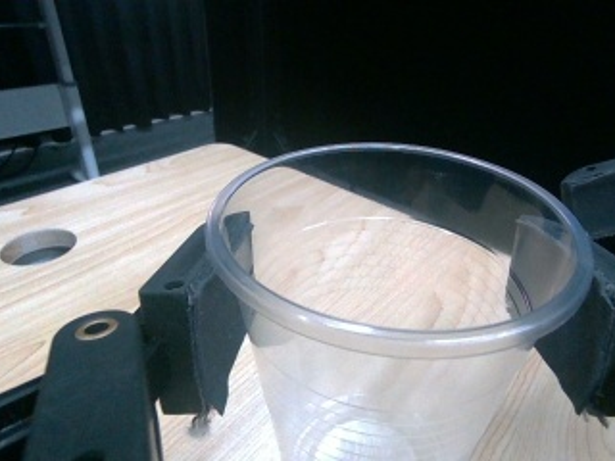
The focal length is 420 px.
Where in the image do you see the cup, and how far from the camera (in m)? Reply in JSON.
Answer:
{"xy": [389, 337], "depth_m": 0.055}

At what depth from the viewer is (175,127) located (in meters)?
2.365

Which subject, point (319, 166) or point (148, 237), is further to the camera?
point (148, 237)

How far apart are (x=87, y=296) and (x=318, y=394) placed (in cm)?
27.1

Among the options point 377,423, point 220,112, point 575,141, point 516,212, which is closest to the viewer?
point 377,423

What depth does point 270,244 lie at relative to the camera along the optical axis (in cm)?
10.1

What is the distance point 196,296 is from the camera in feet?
0.233

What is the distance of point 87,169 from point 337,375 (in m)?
1.826

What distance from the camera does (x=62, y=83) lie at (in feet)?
4.929

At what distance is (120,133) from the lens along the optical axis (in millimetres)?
2267

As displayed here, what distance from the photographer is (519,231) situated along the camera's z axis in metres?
0.091

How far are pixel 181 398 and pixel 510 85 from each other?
2.752 feet

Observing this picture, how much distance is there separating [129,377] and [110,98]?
2.406 m

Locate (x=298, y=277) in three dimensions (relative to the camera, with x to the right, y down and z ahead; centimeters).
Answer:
(-0.2, 1.2, 10.9)

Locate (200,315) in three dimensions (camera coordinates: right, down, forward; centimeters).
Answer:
(-1.8, 1.5, 7.3)

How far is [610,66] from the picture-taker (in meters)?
0.623

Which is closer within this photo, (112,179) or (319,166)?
(319,166)

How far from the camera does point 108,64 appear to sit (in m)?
2.090
